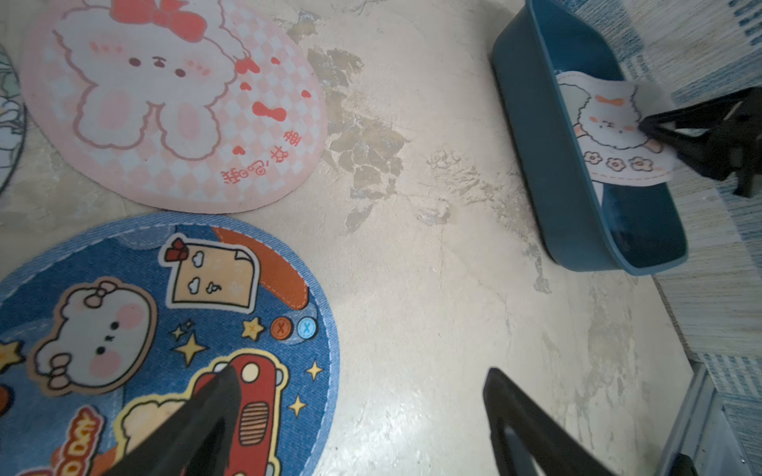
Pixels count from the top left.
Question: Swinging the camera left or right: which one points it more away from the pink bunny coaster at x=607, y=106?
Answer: Left.

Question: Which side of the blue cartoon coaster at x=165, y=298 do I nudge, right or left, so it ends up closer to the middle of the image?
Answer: Left.

